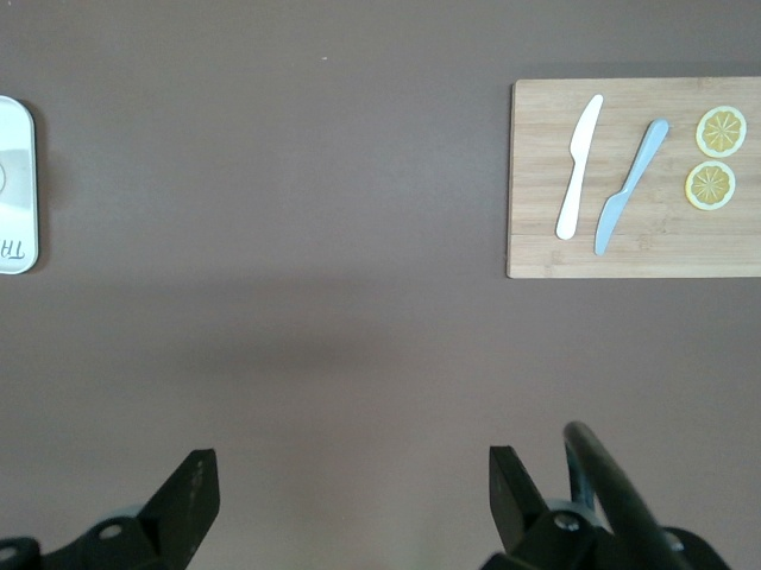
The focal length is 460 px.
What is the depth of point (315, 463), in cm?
63.0
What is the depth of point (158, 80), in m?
0.560
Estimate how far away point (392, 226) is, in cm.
58.2
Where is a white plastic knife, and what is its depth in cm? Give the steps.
Pixel: (585, 127)
Endpoints: (562, 237), (591, 99)
Apparent span = sqrt((591 - 562)**2 + (237 - 99)**2) = 141 px
Actual span ~ 16.6 cm
Distance from the camera = focal length * actual span / apparent span = 460 * 16.6 / 141 = 54.2 cm
